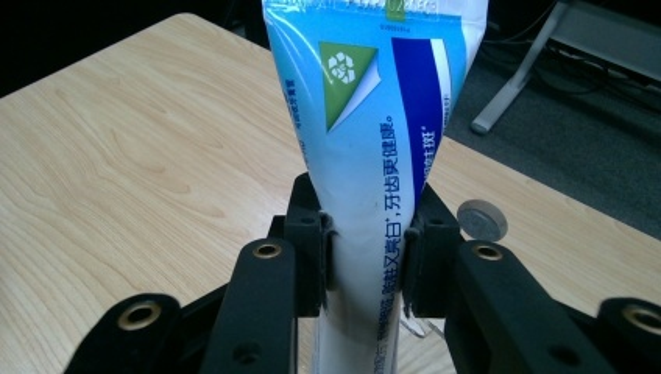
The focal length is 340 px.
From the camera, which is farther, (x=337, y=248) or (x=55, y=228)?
(x=55, y=228)

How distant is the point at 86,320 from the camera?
27.0cm

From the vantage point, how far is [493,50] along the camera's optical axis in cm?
162.7

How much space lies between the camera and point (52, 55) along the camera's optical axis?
523 mm

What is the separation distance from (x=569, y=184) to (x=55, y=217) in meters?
1.380

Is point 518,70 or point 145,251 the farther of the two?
point 518,70

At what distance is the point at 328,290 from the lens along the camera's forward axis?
0.089m

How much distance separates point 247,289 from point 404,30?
63mm

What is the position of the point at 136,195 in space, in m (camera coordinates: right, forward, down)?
(-0.195, 0.340, 0.009)

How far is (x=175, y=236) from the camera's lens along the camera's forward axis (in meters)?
0.316

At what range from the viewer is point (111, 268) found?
0.295 meters

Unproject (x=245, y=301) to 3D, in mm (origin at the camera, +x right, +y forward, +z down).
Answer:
(-15, 58, 20)

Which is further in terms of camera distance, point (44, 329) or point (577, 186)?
point (577, 186)

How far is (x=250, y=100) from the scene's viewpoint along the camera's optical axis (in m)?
0.429

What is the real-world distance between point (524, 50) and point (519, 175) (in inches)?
60.11

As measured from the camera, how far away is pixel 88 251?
304 millimetres

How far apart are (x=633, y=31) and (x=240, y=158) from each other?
1416mm

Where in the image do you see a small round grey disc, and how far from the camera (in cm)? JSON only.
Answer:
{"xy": [482, 220], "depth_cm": 33.9}
